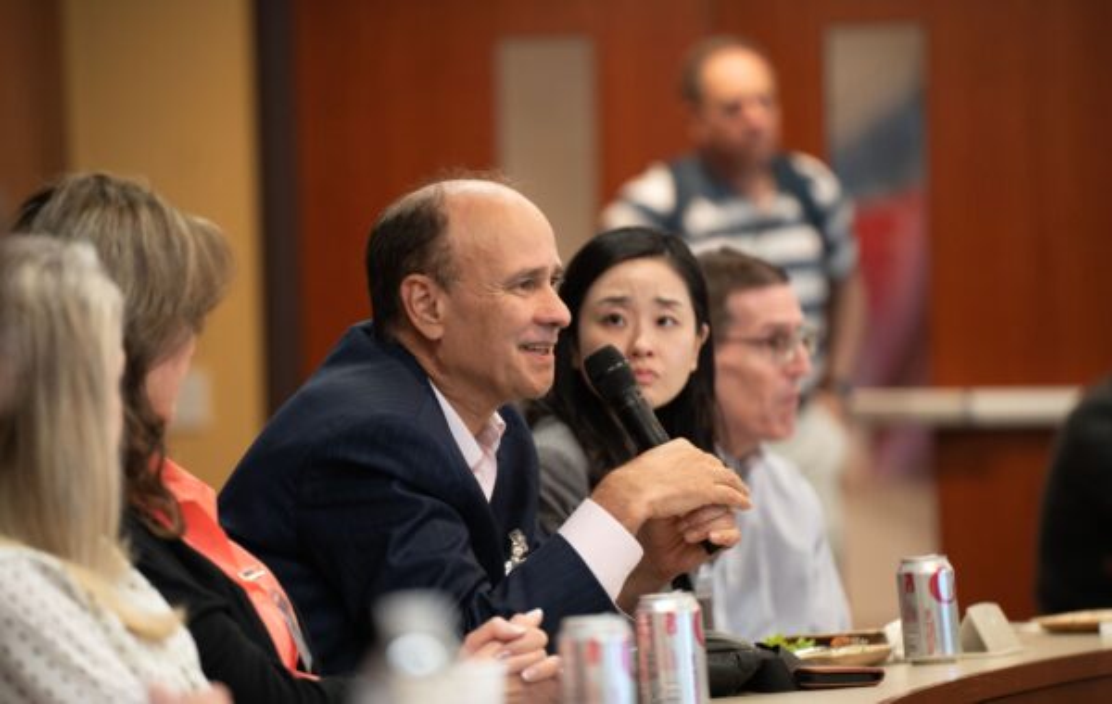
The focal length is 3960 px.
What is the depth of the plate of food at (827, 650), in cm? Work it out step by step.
Edge pixels: (765, 646), (891, 646)
Real span ~ 17.3 cm
Span in the image = 891 - 765 = 126 px
Depth = focal length * real span / span in the image = 3960 * 17.3 / 126 = 543.7 cm
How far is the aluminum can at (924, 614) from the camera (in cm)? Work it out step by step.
Edge pixels: (923, 555), (933, 661)
Real span ~ 14.6 cm
Span in the image = sqrt((933 - 923)**2 + (661 - 555)**2) = 106 px
Depth = focal length * real span / span in the image = 3960 * 14.6 / 106 = 545.4 cm
